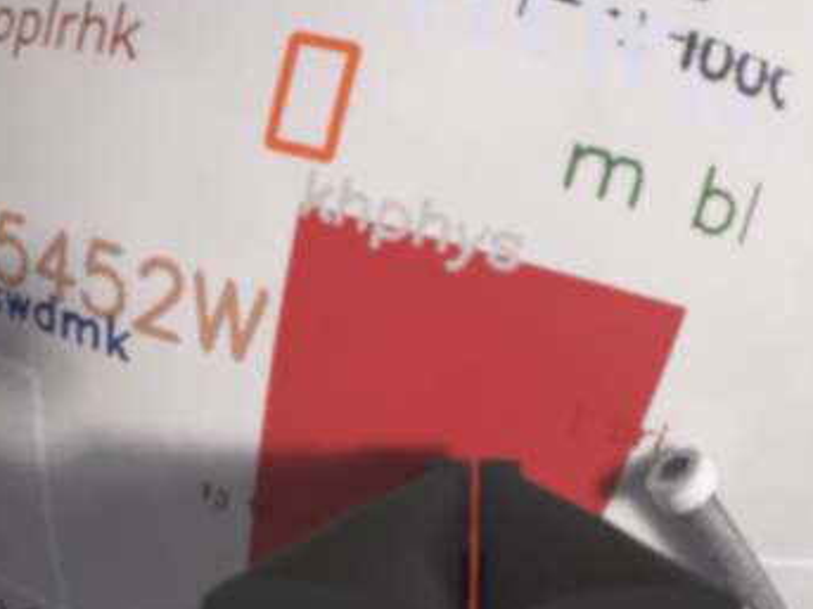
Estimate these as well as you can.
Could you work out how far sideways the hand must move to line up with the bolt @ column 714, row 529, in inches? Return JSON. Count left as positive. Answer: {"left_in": -1.8}
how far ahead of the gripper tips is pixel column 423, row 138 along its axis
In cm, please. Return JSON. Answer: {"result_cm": 0.9}
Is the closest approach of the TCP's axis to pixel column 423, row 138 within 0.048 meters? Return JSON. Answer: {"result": false}
